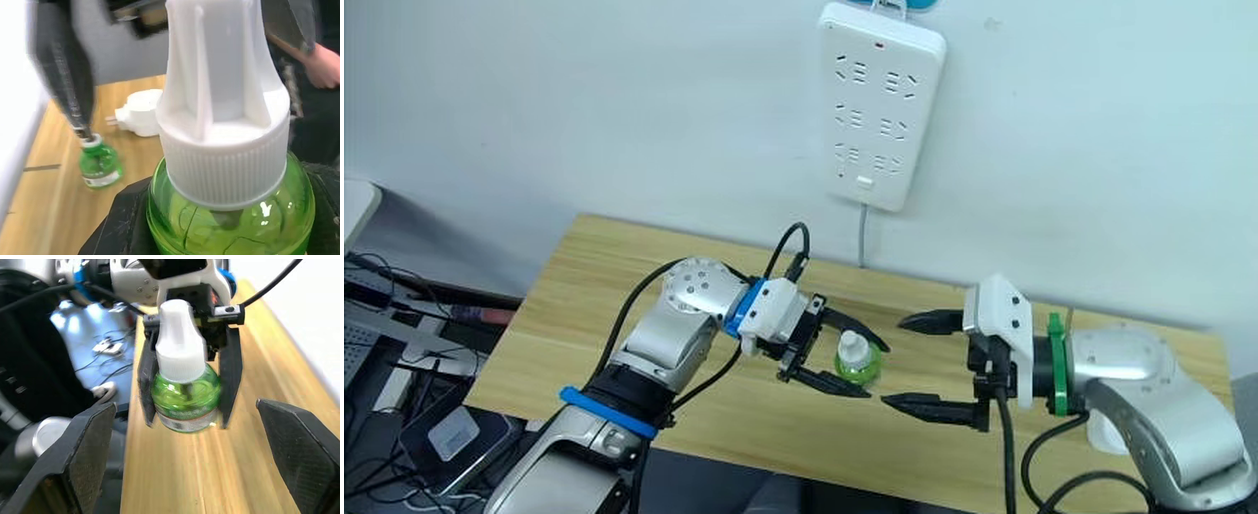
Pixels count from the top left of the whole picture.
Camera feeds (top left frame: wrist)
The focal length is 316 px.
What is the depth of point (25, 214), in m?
0.311
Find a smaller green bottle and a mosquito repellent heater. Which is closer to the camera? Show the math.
Smaller green bottle: pixel (99, 166), depth ≈ 31.3 cm
Mosquito repellent heater: pixel (138, 113), depth ≈ 37.2 cm
Compare the depths: 31.3 < 37.2
Answer: smaller green bottle
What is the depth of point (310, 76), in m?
0.811
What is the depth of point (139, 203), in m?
0.076
